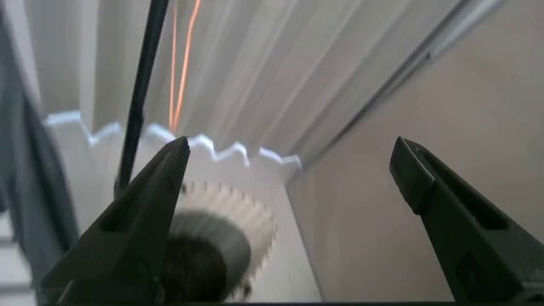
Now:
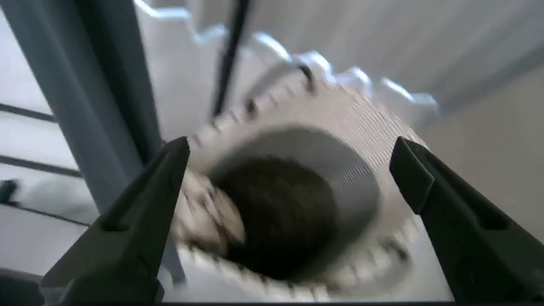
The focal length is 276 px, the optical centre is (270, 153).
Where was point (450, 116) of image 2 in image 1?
[307, 172]
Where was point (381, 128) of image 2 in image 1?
[241, 205]
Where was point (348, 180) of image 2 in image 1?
[231, 241]
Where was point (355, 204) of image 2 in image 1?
[238, 258]
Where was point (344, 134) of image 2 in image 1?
[219, 211]
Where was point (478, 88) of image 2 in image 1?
[323, 149]
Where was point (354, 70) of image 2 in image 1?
[235, 146]
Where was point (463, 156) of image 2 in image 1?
[319, 202]
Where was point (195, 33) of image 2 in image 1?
[89, 135]
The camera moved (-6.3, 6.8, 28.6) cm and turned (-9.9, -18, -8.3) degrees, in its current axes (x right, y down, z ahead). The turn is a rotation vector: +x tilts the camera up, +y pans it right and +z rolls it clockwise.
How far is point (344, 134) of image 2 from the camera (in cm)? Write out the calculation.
Match in image 1: (219, 211)
Lens distortion: small
Corrected for the turn = (219, 211) rotated by (9.9, 18, 8.3) degrees = (302, 160)
Shift in x = 302 - 344 = -42 px
Pixels from centre = 302 - 270 = 32 px
Depth = (focal length * move right - pixels from centre * move ahead) / shift = (276 * (-6.3) - 32 * 28.6) / (-42) = (-1738.8 - 915.2) / (-42) = -2654 / (-42) = 63.2 cm
